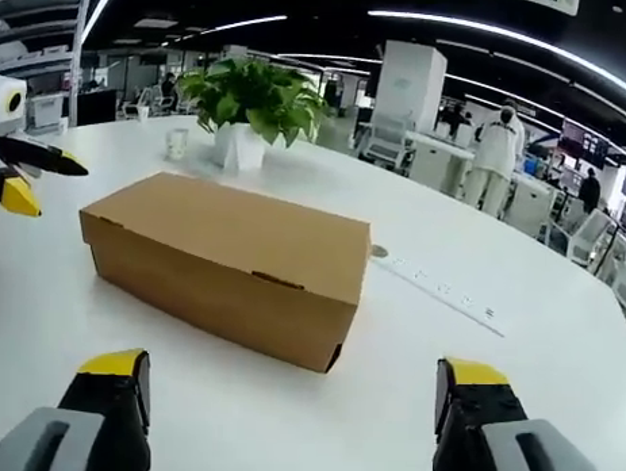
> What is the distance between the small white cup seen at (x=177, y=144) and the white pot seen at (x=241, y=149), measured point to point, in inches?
7.9 inches.
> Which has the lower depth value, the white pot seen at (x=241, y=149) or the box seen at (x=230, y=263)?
The box.
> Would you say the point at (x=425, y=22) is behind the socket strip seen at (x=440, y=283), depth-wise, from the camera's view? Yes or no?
Yes.
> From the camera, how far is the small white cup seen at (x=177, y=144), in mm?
711 millimeters.
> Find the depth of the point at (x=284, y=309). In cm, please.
21.5 centimeters.
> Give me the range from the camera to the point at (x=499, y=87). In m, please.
4.582 meters.
